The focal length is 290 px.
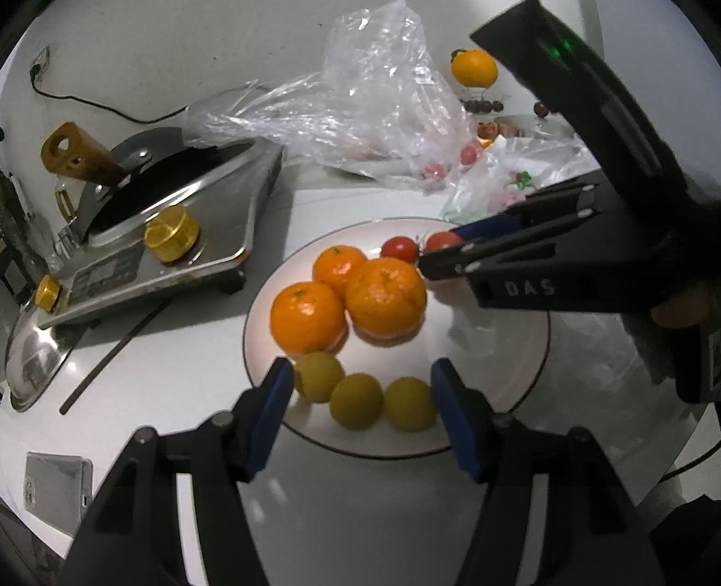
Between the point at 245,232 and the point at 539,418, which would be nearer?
the point at 539,418

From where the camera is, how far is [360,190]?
0.36 m

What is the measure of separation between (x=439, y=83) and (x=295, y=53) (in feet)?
1.10

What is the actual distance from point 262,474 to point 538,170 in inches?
13.89

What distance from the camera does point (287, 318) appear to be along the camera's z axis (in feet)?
0.47

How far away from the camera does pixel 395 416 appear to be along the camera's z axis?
11.4 centimetres

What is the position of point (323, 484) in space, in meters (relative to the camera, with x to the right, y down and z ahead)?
(-0.018, 0.094, 0.116)

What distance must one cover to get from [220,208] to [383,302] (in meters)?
0.14

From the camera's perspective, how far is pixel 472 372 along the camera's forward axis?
0.459 ft

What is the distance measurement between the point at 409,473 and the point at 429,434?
0.03 m

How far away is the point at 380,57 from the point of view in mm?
240

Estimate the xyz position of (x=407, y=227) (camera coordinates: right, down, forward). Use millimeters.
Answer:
(37, -51, 215)

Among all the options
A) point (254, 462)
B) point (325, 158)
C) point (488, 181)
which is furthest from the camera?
point (325, 158)

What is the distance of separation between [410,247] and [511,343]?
9.6 centimetres

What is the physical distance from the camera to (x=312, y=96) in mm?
347

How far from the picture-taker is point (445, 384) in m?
0.10

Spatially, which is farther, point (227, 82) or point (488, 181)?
point (227, 82)

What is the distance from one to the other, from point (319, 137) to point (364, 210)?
0.12 m

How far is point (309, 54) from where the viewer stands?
1.383 feet

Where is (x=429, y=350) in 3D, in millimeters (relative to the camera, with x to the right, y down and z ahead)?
(40, 33, 157)

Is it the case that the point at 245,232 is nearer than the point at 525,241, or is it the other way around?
the point at 525,241

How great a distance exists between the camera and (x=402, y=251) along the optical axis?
19.5cm

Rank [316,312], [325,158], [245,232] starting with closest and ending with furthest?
1. [316,312]
2. [245,232]
3. [325,158]
